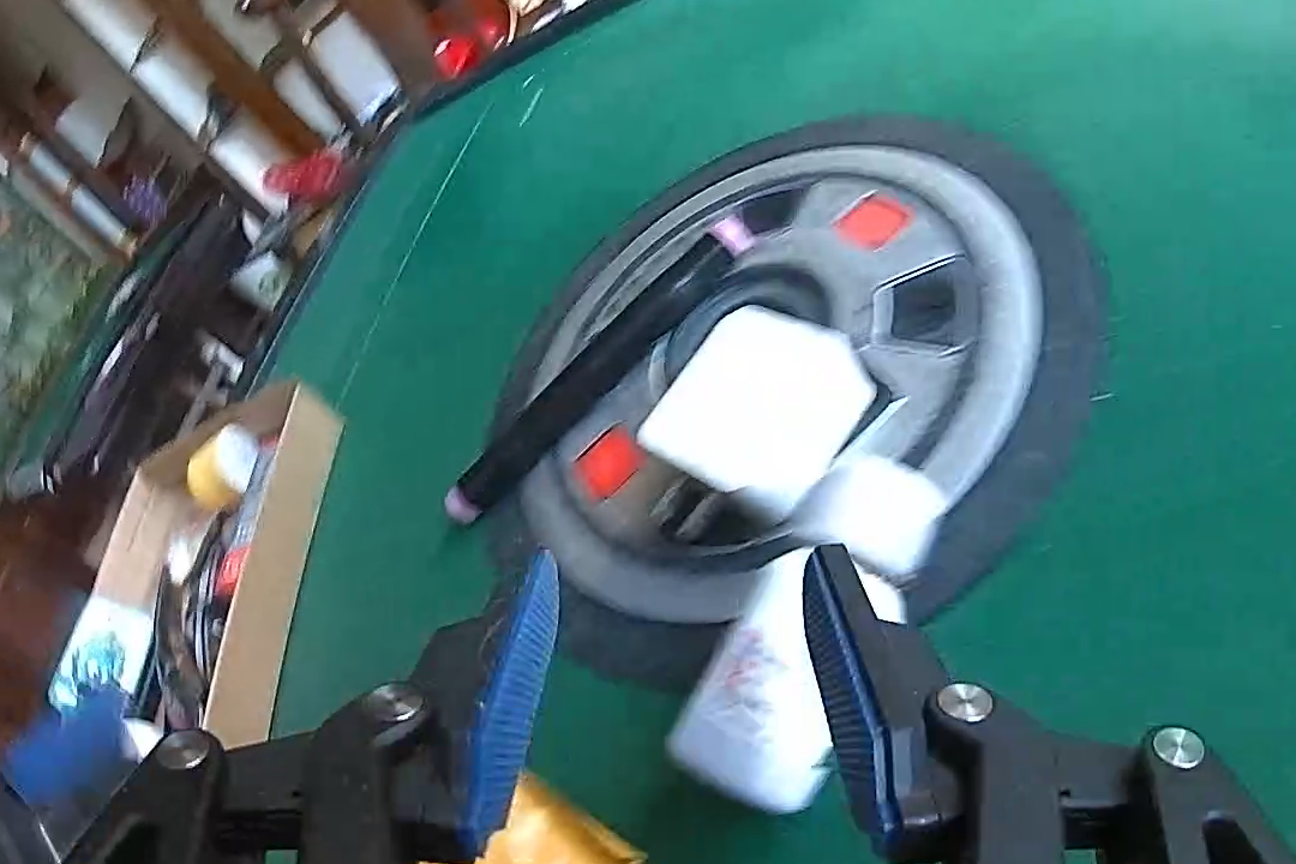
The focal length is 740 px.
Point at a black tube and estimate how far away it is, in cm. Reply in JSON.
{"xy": [601, 373], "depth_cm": 26.7}
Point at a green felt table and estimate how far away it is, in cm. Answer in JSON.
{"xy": [1225, 132], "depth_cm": 18.8}
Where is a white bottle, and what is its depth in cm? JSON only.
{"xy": [757, 695], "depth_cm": 13.8}
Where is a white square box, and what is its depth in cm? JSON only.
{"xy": [757, 408], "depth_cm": 19.6}
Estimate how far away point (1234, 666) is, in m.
0.115
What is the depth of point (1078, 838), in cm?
6.1
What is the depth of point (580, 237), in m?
0.354
